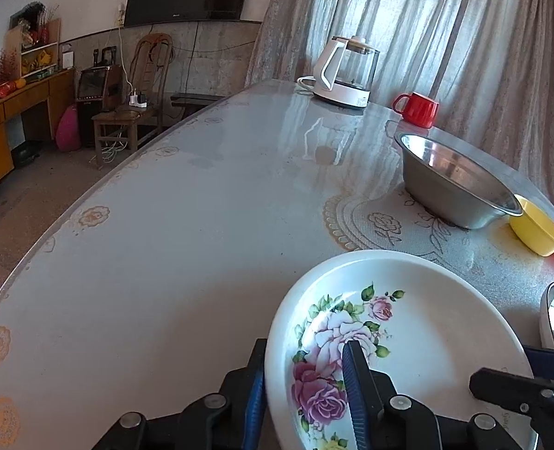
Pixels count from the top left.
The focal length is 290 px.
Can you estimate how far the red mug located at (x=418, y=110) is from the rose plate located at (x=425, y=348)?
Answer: ~70.2 centimeters
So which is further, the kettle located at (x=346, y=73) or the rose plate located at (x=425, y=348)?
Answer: The kettle
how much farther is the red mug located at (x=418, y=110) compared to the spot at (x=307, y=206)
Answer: ~41.3 centimeters
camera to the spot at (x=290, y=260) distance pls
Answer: ~17.8 centimeters
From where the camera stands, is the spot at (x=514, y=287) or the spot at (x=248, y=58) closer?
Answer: The spot at (x=514, y=287)
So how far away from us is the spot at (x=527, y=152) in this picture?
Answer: ~130.9 centimeters
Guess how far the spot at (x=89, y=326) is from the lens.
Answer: ~11.8 centimeters
